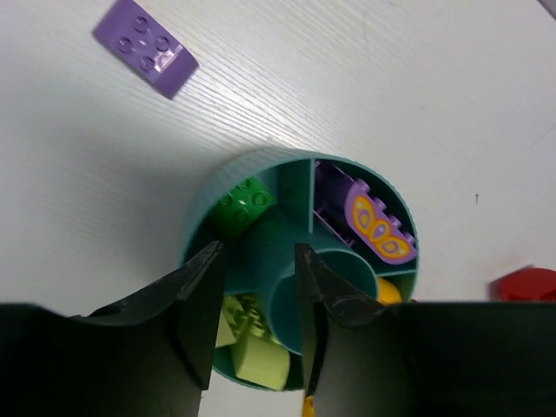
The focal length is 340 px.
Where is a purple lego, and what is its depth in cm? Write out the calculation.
Position in the image: (128, 30)
Edge pixels: (130, 66), (163, 27)
Size in the image = √((163 − 130)² + (66 − 27)²) = 51 px
Physical size ≈ 3.2 cm
Distance from the camera = focal length × physical size / size in the image = 340 × 3.2 / 51 = 21.3 cm
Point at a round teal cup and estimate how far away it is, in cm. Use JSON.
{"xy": [261, 268], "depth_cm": 18.4}
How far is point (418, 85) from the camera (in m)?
0.288
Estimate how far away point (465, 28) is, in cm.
28.5
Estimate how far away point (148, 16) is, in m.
0.209
